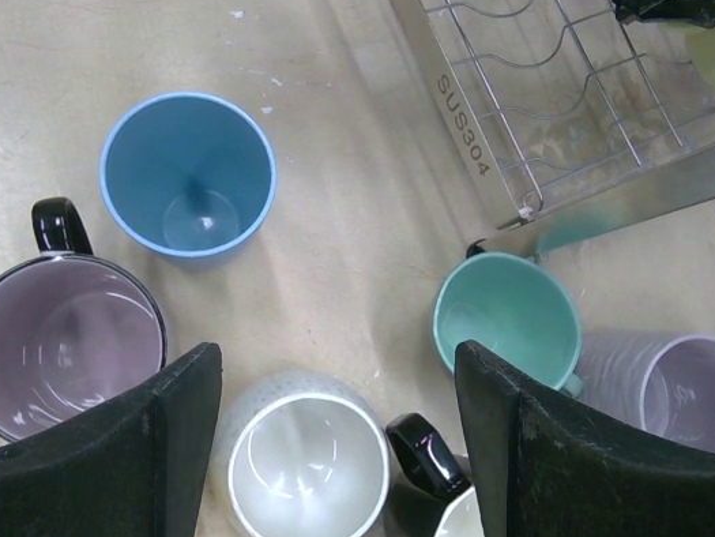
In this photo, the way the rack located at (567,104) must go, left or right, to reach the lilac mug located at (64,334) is left.
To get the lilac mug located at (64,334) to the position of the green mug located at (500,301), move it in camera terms 261 millimetres right, 18 millimetres up and 54 millimetres forward.
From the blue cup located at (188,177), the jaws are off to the right as seen in the photo.
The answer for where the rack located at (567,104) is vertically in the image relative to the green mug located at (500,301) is up.
